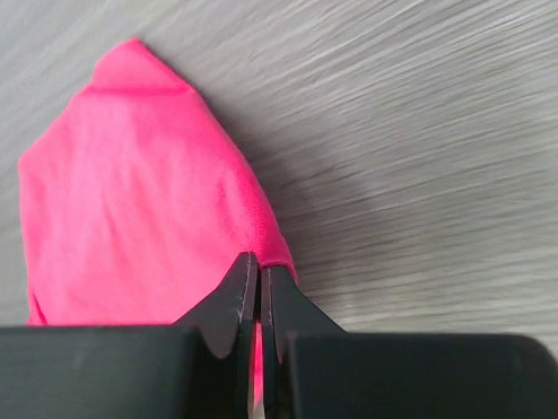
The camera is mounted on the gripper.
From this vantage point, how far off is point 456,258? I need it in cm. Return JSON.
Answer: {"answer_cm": 17.1}
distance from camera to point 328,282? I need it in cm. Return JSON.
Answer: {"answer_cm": 20.3}
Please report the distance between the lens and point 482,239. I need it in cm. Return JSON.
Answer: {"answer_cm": 16.6}
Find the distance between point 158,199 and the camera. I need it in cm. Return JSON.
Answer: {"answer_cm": 22.3}
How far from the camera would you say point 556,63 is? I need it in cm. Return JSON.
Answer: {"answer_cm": 15.0}
